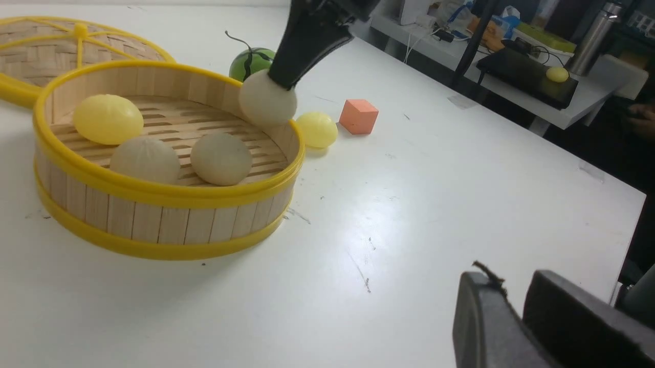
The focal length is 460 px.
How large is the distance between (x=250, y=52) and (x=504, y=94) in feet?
2.423

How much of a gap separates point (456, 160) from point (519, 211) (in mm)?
116

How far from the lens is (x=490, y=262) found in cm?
48.5

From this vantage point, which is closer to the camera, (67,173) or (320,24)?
(67,173)

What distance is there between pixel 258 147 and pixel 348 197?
11.0 cm

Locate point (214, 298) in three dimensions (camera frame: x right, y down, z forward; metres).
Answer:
(-0.085, 0.080, 0.340)

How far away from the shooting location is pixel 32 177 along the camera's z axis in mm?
382

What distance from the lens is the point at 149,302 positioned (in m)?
0.320

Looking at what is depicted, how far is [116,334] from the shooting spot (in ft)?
0.968

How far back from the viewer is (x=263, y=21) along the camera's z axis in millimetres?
908

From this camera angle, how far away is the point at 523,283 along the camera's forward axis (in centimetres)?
47.1

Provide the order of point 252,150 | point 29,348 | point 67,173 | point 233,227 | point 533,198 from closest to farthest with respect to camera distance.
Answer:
point 29,348, point 67,173, point 233,227, point 252,150, point 533,198

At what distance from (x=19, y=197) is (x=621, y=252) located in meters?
0.658

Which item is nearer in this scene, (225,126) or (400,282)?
(400,282)

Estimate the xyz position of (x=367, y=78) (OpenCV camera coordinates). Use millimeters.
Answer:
(68, -198, 826)

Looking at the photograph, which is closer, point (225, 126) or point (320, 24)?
point (320, 24)

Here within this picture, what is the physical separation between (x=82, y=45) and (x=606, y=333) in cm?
56.1

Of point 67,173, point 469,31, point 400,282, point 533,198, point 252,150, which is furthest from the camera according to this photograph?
point 469,31

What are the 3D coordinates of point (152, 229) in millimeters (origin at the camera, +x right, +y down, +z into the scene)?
(-129, 29, 338)

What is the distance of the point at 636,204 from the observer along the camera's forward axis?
736 millimetres

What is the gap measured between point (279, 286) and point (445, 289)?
6.23 inches

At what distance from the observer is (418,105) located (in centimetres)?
79.4

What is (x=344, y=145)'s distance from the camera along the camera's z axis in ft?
1.949
